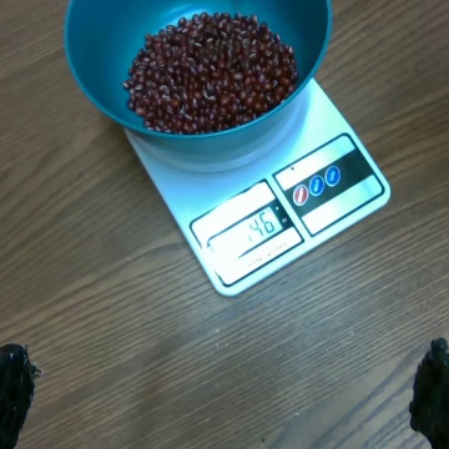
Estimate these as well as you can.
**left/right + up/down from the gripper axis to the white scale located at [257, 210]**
right by 2.1cm, down by 5.1cm

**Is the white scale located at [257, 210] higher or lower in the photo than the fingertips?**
higher

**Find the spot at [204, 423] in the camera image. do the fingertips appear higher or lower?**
higher

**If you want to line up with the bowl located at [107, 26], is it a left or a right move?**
left

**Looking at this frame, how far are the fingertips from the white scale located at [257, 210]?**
approx. 21.6cm

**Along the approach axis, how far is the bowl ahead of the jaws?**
approx. 25.2cm

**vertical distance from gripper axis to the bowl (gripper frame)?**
up by 7.3cm

